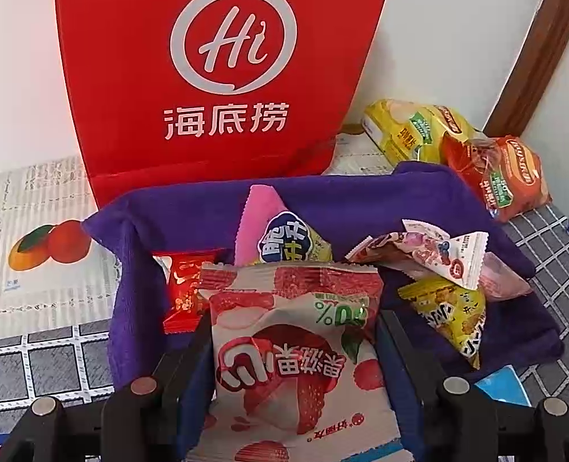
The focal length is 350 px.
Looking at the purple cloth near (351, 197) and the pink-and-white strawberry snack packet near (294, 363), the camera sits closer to the pink-and-white strawberry snack packet.
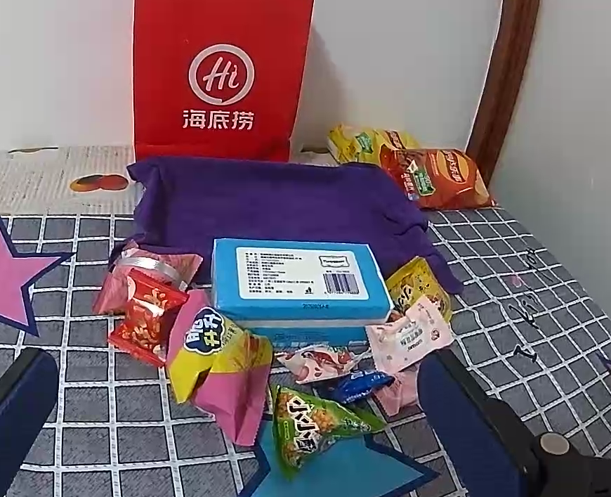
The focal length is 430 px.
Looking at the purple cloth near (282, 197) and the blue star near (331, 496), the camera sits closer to the blue star.
